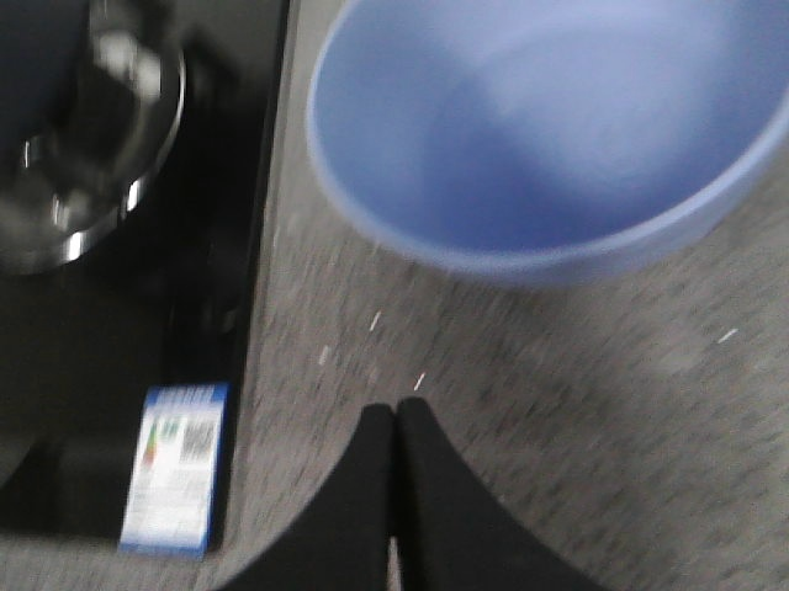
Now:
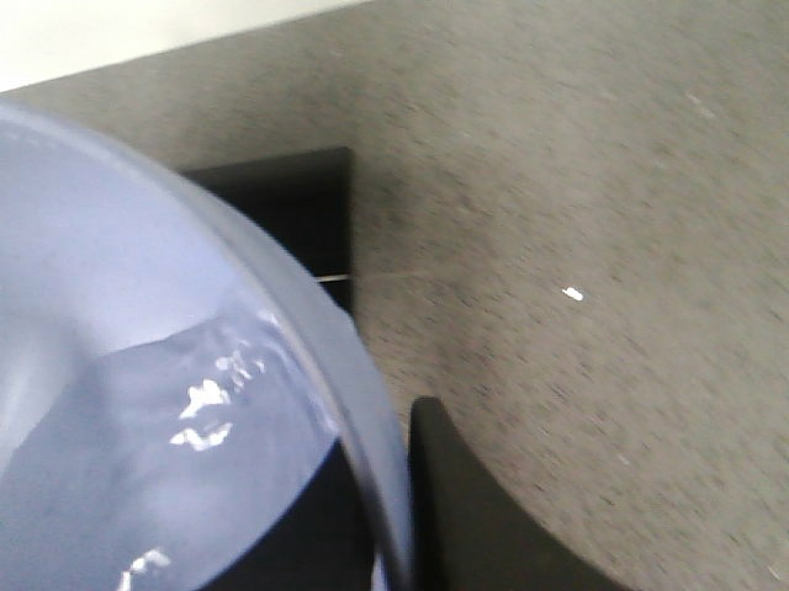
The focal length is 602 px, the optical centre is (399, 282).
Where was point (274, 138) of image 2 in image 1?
out of view
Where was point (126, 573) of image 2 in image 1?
out of view
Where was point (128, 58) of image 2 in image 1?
out of view
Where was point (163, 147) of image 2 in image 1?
out of view
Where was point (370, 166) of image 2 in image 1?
out of view
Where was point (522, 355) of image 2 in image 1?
out of view
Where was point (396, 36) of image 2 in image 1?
out of view
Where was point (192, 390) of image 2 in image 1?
out of view
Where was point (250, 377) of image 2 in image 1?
out of view
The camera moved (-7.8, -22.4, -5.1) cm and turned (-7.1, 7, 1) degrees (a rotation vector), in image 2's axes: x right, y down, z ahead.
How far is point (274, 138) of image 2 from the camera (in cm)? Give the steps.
Same point in image 1: out of view, so can't triangulate
Depth by eye ~ 42.1 cm
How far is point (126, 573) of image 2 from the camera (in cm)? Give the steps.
Same point in image 1: out of view, so can't triangulate
Depth by eye ~ 15.3 cm
